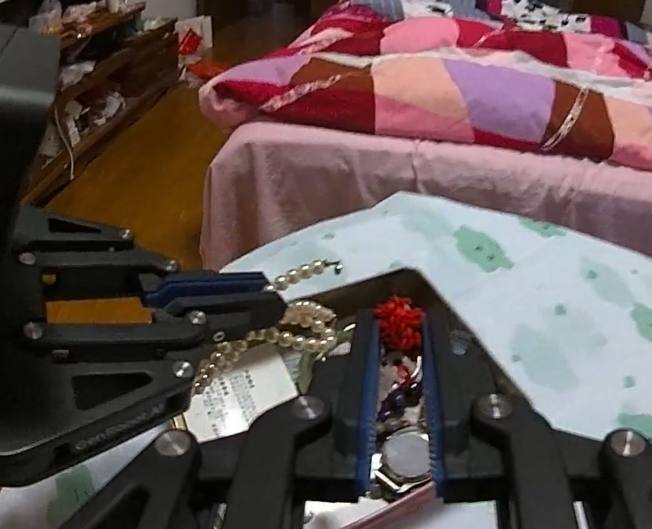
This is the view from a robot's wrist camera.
Which is the more distant of the printed paper near x=245, y=393 and the bed near x=515, y=126?
the bed
Looking at this photo, is pixel x=425, y=468 or the tin near x=408, y=276 farther from where the picture was taken?
The tin near x=408, y=276 is the more distant one.
If I'm looking through this camera, how far away is pixel x=374, y=56? Roughly is fine.
Pixel x=374, y=56 sits about 998mm away.
